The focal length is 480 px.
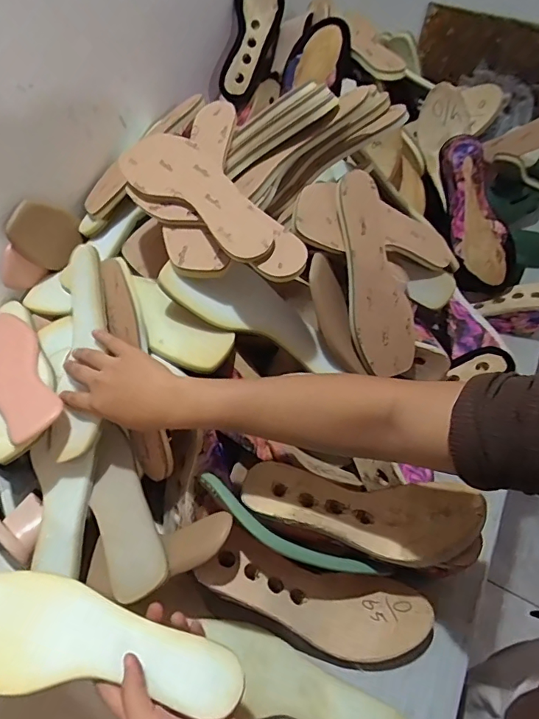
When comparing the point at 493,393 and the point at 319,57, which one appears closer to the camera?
the point at 493,393

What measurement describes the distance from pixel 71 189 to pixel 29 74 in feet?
0.47

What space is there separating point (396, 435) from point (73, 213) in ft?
1.78

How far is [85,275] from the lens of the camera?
1.764 feet

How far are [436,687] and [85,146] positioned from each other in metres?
0.77

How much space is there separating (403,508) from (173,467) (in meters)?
0.24

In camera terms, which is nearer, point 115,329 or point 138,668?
point 138,668

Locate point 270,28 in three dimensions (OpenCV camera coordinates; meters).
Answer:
(0.002, -0.573, 0.826)

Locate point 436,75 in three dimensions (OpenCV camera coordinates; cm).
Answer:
(40.9, -69.5, 116.9)

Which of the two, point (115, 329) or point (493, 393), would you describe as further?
point (115, 329)

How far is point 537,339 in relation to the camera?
0.76 m

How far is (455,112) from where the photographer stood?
745mm

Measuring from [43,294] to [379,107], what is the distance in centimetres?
48.4

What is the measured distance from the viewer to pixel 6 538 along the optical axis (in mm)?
500

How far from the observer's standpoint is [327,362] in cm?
55.4

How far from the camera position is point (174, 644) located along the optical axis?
379 mm

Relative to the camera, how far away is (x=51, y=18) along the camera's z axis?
1.831ft

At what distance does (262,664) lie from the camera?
464 mm

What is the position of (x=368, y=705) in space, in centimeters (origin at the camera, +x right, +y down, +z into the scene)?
(9.4, 32.7, 45.1)

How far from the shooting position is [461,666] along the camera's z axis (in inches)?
18.82

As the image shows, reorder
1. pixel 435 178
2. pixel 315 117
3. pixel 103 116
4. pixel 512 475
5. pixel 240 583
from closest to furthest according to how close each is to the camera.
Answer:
pixel 512 475 → pixel 240 583 → pixel 315 117 → pixel 103 116 → pixel 435 178

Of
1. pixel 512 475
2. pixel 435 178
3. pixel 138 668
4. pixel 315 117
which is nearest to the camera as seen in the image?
pixel 512 475

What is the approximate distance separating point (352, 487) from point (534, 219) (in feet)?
2.32
